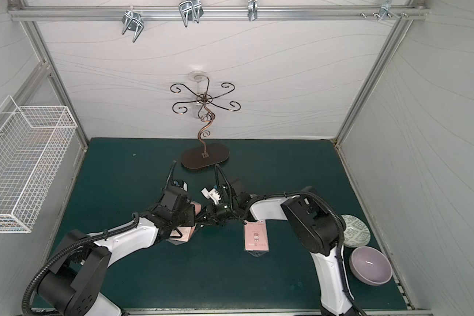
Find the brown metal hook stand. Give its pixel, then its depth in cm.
(201, 157), 115.9 cm
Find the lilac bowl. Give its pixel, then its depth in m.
(364, 263), 0.857 m
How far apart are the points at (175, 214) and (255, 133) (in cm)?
66.7
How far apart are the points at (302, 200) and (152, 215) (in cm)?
37.3
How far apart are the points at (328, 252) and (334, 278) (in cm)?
8.2
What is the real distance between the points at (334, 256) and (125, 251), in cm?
45.3
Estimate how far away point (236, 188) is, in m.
0.84
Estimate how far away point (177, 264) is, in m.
0.87
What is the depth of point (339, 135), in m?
1.24
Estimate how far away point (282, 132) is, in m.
1.22
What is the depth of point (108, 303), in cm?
59.0
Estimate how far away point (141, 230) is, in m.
0.59
